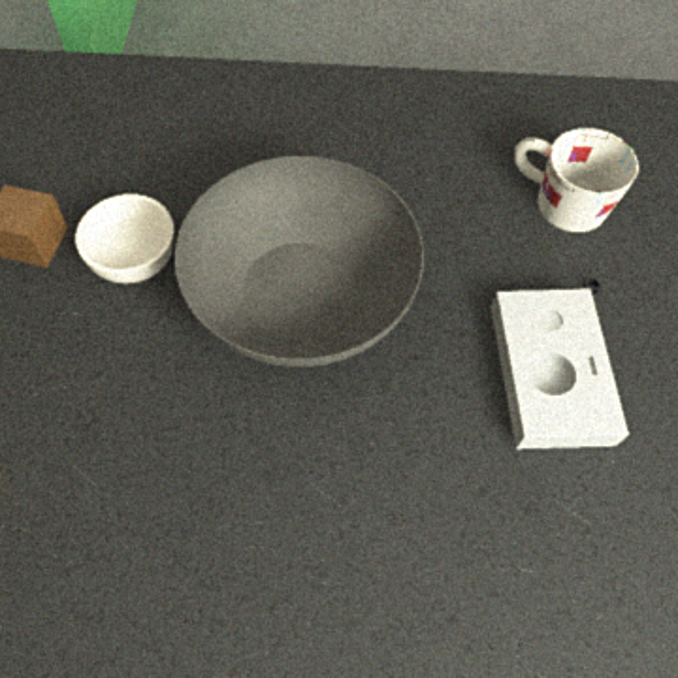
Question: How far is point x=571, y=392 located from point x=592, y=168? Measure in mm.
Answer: about 232 mm

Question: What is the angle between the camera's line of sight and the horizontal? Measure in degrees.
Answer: about 61 deg

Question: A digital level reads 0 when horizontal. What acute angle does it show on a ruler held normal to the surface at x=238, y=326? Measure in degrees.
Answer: about 54 deg

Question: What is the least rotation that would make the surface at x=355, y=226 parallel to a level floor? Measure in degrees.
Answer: about 40 deg

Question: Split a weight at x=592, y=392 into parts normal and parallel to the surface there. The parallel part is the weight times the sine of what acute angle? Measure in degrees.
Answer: about 0 deg

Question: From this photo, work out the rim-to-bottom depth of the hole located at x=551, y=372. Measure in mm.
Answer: about 14 mm

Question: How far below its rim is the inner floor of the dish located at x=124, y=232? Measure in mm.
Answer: about 23 mm

